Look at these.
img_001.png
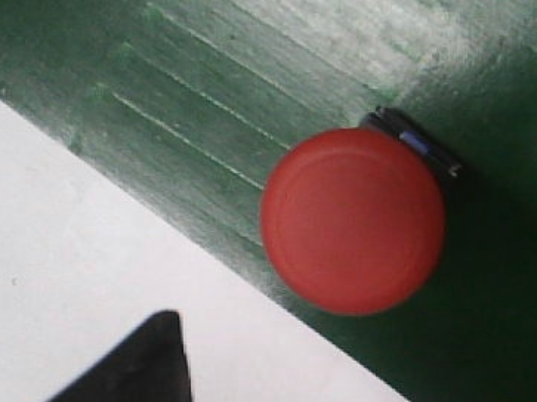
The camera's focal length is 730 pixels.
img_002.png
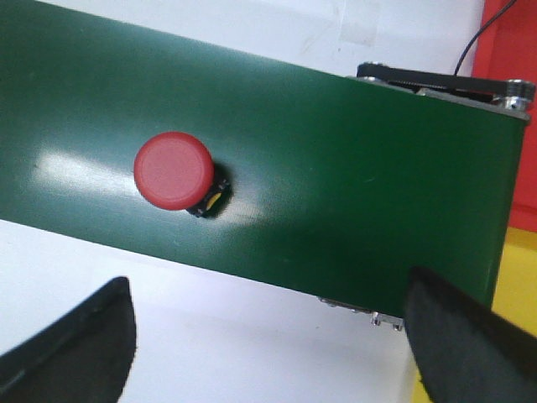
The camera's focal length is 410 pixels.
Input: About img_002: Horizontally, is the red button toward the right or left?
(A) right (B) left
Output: B
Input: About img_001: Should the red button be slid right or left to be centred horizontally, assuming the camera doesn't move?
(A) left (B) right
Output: A
